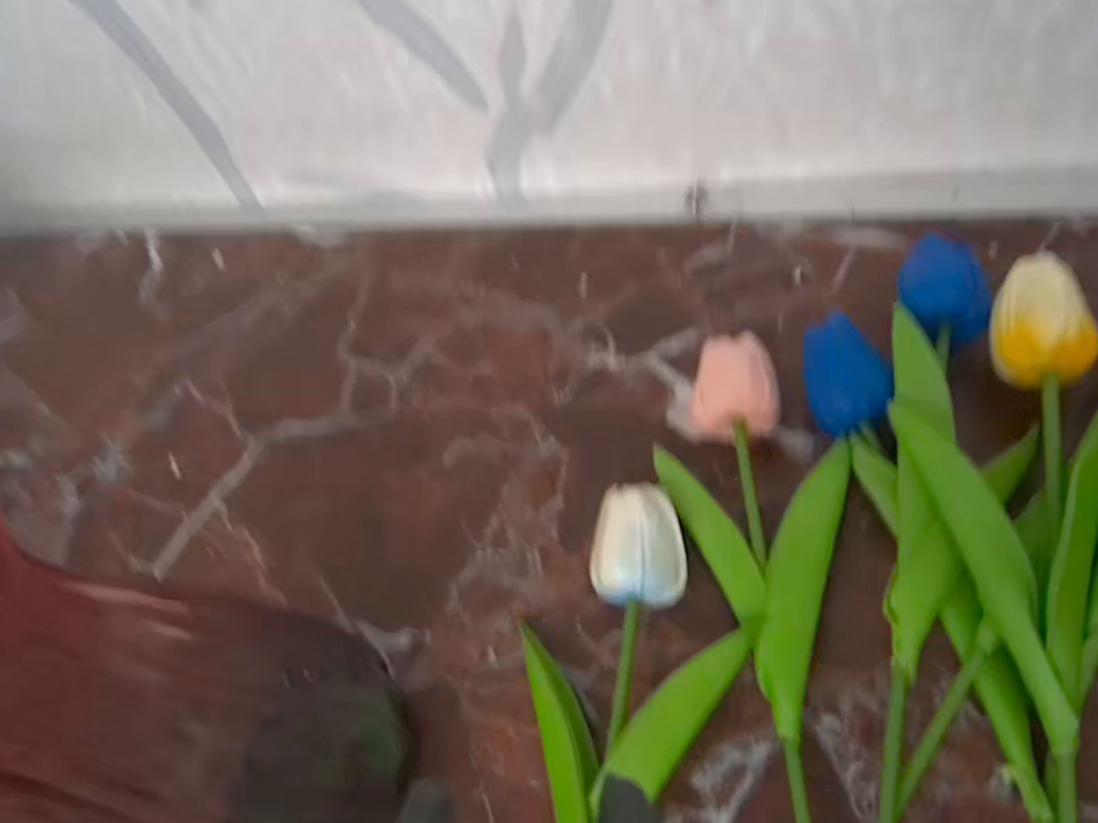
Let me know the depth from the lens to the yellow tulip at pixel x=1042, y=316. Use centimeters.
28.0

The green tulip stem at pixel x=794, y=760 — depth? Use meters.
0.265

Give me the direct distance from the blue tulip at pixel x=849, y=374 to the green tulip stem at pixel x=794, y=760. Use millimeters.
132

